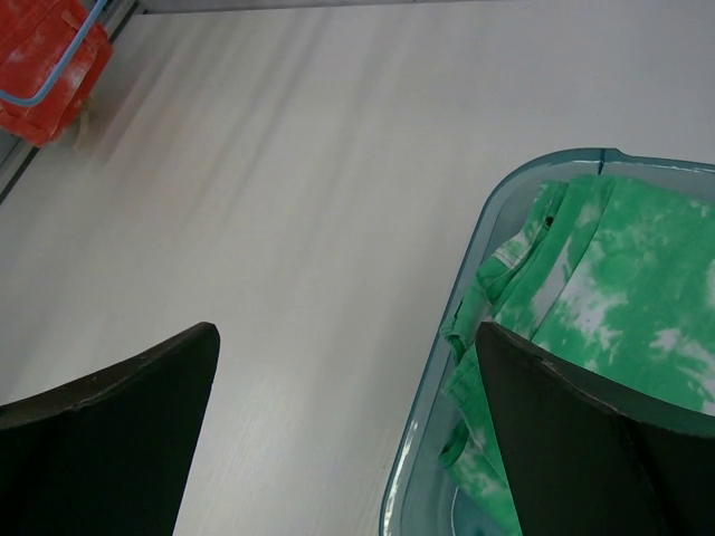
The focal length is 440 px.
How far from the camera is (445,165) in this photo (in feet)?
1.566

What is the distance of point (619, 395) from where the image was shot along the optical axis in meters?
0.085

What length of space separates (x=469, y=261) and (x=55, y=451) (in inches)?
11.93

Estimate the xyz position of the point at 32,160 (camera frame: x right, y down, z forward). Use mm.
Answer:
(-550, -189, 732)

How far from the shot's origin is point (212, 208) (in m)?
0.557

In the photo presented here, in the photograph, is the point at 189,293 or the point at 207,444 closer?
the point at 207,444

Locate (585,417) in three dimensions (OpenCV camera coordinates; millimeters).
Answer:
(43, 27, 81)

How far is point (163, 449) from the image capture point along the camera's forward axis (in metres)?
0.106

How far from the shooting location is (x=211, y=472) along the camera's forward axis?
1.356 ft

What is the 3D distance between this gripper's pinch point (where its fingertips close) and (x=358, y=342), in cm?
27.9

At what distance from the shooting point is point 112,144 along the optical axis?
0.681m

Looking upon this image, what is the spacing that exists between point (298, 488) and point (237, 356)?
0.479 ft

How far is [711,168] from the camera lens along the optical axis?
0.319 meters

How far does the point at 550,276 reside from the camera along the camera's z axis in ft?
1.001

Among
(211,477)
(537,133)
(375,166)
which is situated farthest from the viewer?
(375,166)

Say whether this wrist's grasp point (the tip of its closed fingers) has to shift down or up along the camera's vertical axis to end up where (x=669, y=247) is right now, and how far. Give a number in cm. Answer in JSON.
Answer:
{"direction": "up", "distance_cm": 3.6}

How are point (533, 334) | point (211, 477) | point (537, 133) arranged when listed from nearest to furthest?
point (533, 334), point (211, 477), point (537, 133)

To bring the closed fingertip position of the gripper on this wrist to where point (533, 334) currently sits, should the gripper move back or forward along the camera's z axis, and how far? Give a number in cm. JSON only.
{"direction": "forward", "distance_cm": 15.1}

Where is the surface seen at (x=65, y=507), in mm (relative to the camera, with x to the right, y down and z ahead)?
(-48, 39, 71)

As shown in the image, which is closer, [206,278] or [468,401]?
[468,401]

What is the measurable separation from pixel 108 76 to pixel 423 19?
564 millimetres

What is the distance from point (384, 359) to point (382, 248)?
117mm

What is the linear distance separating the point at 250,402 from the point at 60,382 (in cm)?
26.1

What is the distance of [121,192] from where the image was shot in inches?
24.61

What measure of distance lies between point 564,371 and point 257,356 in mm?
387

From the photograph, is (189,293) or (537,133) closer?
(537,133)

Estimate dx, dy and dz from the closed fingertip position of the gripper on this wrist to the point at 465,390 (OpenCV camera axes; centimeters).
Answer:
(7.8, 6.2, 15.4)
